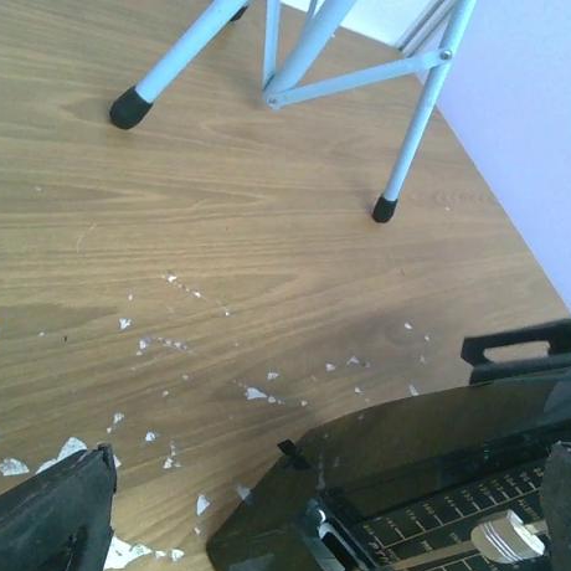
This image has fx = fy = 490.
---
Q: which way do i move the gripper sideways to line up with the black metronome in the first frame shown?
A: right
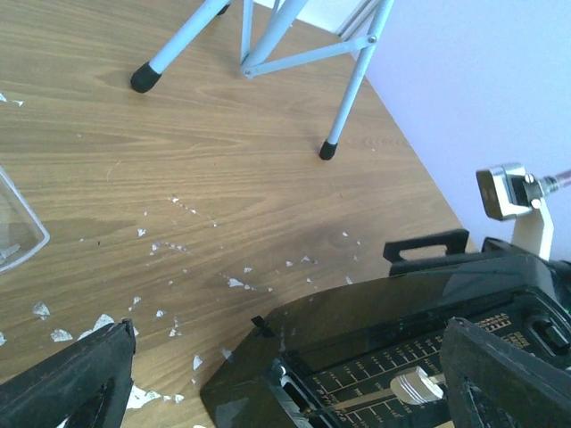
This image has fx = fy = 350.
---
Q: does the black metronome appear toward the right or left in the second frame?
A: right
